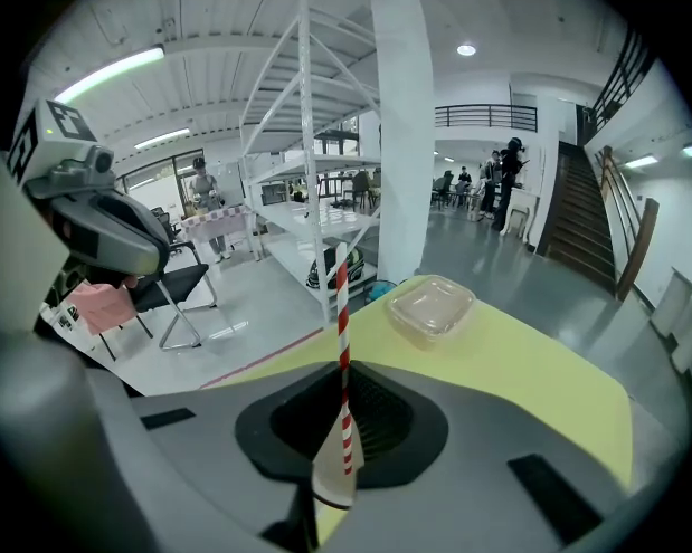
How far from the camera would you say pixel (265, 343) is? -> 1050mm
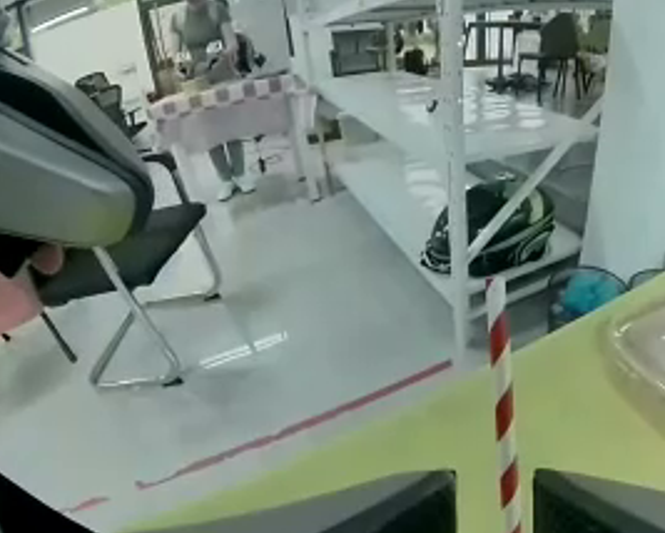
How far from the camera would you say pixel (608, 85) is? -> 747mm
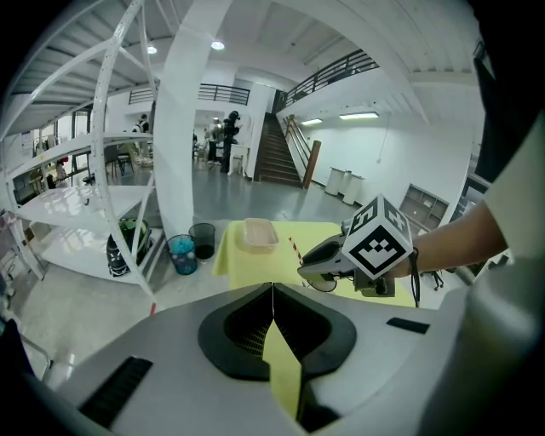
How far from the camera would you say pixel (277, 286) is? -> 100mm
